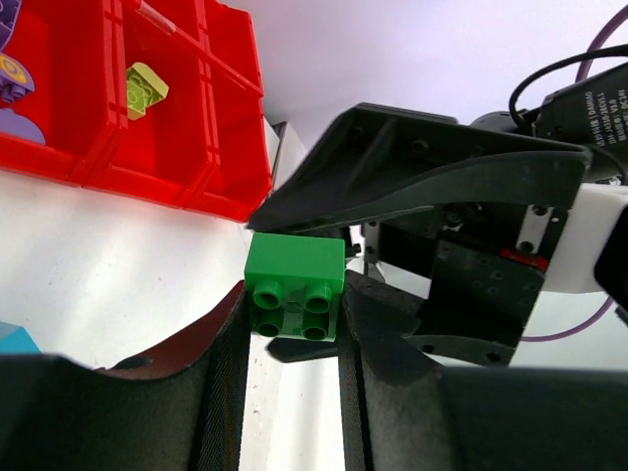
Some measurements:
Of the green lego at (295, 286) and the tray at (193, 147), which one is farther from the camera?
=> I think the tray.
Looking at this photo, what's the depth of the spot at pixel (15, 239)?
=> About 31.1cm.
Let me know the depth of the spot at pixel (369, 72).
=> Maybe 68.6cm.
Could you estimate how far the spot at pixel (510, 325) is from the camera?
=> That's 18.8cm.
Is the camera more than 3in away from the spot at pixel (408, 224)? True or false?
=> True.
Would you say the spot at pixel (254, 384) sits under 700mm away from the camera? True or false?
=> True.
